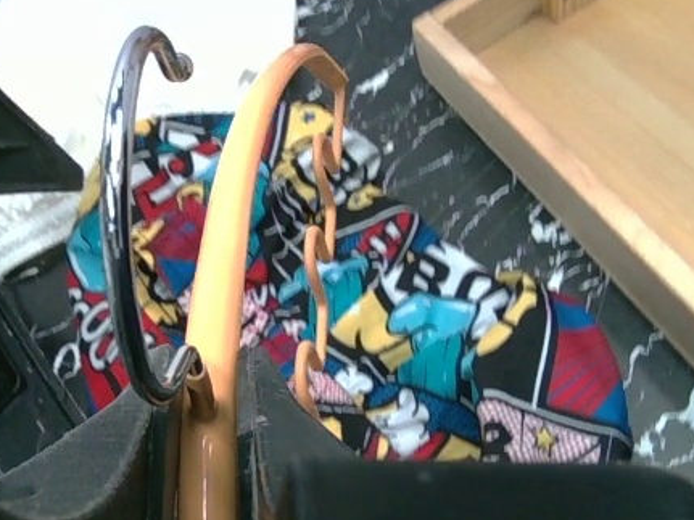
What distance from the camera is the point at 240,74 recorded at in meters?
0.563

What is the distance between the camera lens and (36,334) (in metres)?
0.542

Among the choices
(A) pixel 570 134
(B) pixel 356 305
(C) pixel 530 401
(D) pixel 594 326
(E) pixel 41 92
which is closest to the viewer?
(C) pixel 530 401

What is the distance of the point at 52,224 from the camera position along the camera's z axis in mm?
565

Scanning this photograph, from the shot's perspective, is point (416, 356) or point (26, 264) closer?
point (416, 356)

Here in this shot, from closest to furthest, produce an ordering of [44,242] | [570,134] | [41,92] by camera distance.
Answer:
[570,134]
[44,242]
[41,92]

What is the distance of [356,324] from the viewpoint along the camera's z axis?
1.388ft

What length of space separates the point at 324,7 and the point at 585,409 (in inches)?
16.98

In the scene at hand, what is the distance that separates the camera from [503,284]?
426 mm

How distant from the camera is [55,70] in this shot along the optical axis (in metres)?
0.631

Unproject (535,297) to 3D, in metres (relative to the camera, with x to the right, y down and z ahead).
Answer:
(0.099, 0.020, 0.392)

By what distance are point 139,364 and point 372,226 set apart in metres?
0.381

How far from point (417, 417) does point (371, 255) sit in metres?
0.128

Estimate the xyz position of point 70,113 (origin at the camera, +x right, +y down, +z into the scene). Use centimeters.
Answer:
(-24.6, -13.0, 59.4)

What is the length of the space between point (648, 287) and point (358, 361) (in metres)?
0.163

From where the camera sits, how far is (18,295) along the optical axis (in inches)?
22.31

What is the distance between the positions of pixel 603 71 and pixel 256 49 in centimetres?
26.6

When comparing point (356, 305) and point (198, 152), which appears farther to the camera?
point (198, 152)

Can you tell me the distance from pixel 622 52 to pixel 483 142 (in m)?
0.111

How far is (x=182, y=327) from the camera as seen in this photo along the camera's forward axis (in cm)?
45.4

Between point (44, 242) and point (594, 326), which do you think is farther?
point (44, 242)

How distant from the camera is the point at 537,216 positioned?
1.577 ft

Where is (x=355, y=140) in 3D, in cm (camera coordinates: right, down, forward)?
(0.4, -8.9, 53.0)
